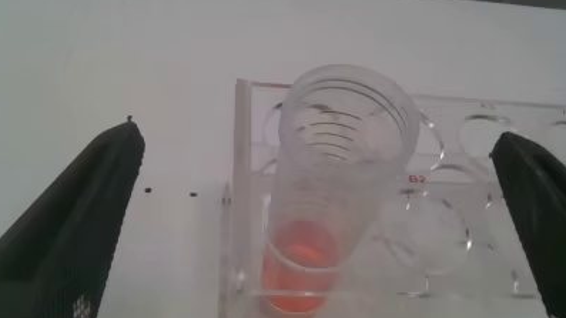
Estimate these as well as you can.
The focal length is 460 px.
The 3D distance between the point at (261, 3) and the point at (241, 62) comes to 56 millimeters.
The depth offset of the point at (241, 206) relative to the point at (86, 214) is 47 millimeters.
Judging by eye, the point at (241, 62) is 267 millimeters from the camera.
